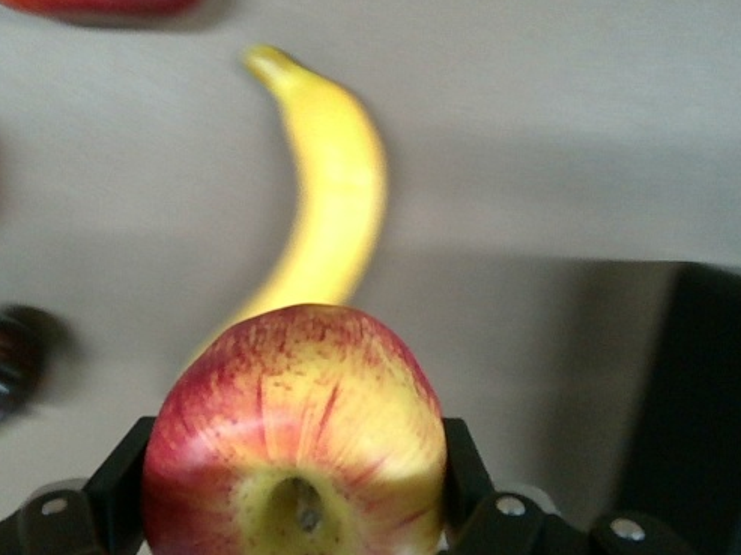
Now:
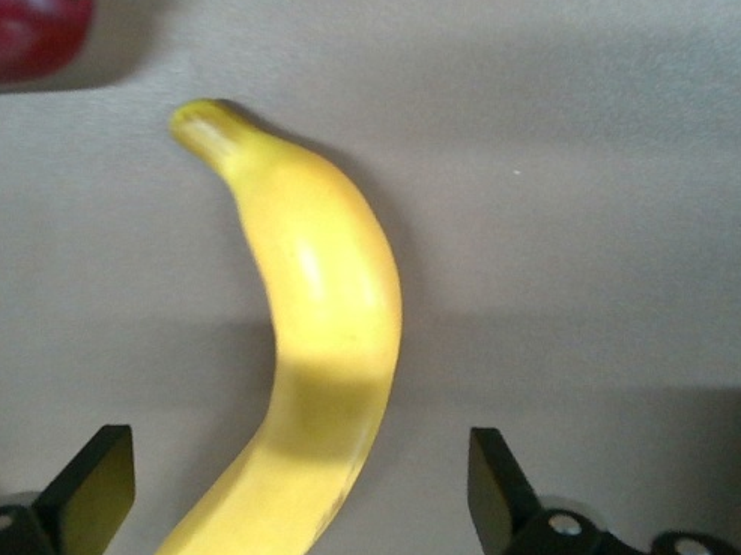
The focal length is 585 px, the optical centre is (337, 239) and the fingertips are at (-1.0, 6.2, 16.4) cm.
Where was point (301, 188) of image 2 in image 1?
[329, 100]
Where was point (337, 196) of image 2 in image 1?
[351, 107]
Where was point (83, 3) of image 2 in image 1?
out of view
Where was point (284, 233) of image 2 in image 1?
[318, 125]
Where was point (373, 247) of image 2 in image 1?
[371, 145]
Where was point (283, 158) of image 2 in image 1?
[318, 82]
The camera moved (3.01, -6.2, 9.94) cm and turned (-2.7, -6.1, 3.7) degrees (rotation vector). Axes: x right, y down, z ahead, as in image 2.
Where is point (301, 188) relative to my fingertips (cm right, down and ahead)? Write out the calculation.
Match in image 1: (329, 100)
Lens distortion: small
Without the rotation = (329, 100) rotated by (2.7, 6.1, -3.7) degrees = (382, 69)
Parallax in y = 69 - 188 = -119 px
Pixels from centre = 69 - 239 = -170 px
Depth = (focal length · move down - pixels from centre · move ahead) / parallax = (585 · (-6.2) - (-170) · 9.94) / (-119) = (-3627 - (-1689.8)) / (-119) = -1937.2 / (-119) = 16.3 cm
Right of the camera = (x - centre x) · depth / focal length = (301 - 337) · 16.3 / 585 = -1.0 cm
Down from the camera = (y - centre y) · depth / focal length = (188 - 239) · 16.3 / 585 = -1.4 cm
Offset = (right, down, depth) - fingertips = (-1.0, -1.4, 16.3) - (-1.0, 6.2, 16.4) = (0.0, -7.6, -0.1) cm
If I closed now, would that point be between the fingertips? no
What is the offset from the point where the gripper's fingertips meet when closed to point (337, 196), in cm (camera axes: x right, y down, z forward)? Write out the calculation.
Match in image 1: (351, 107)
Lens distortion: small
Without the rotation = (351, 107) rotated by (2.7, 6.1, -3.7) degrees = (405, 74)
Parallax in y = 74 - 196 = -122 px
Pixels from centre = 74 - 239 = -165 px
Depth = (focal length · move down - pixels from centre · move ahead) / parallax = (585 · (-6.2) - (-165) · 9.94) / (-122) = (-3627 - (-1640.1)) / (-122) = -1986.9 / (-122) = 16.3 cm
Right of the camera = (x - centre x) · depth / focal length = (337 - 337) · 16.3 / 585 = 0.0 cm
Down from the camera = (y - centre y) · depth / focal length = (196 - 239) · 16.3 / 585 = -1.2 cm
Offset = (right, down, depth) - fingertips = (0.0, -1.2, 16.3) - (-1.0, 6.2, 16.4) = (1.0, -7.4, -0.1) cm
If I closed now, would that point be between the fingertips? no
